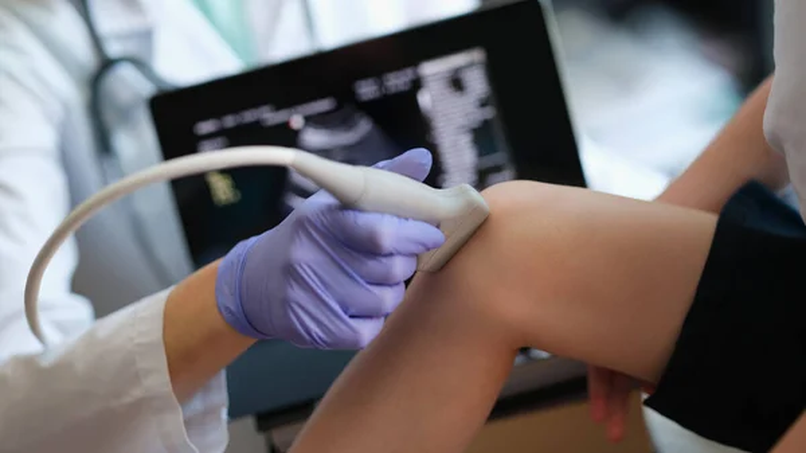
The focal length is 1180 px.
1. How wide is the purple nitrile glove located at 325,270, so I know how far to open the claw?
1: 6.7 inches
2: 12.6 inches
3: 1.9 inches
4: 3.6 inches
4
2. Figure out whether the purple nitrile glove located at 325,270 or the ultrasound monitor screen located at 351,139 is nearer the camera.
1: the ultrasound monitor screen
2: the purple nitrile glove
2
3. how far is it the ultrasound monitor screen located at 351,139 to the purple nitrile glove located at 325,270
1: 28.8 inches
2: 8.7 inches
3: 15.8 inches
3
